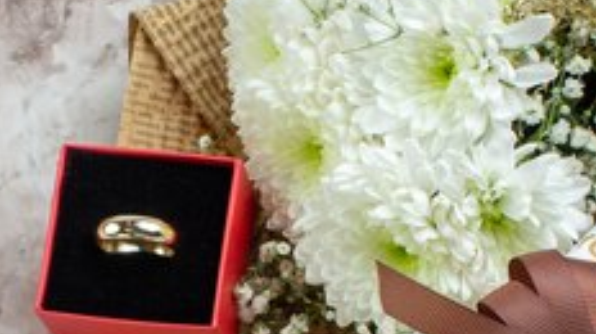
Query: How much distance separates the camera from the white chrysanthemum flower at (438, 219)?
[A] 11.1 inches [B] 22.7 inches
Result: [B] 22.7 inches
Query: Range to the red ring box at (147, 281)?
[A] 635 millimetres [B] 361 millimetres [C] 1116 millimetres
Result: [A] 635 millimetres
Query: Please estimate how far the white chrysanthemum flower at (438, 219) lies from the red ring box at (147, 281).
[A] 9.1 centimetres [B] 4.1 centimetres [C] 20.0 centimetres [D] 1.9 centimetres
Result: [A] 9.1 centimetres
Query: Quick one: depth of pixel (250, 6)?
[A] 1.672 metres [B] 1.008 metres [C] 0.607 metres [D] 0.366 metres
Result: [C] 0.607 metres
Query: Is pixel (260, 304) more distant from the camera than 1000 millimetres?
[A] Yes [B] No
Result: [B] No
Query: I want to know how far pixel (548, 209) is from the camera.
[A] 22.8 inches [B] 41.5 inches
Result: [A] 22.8 inches
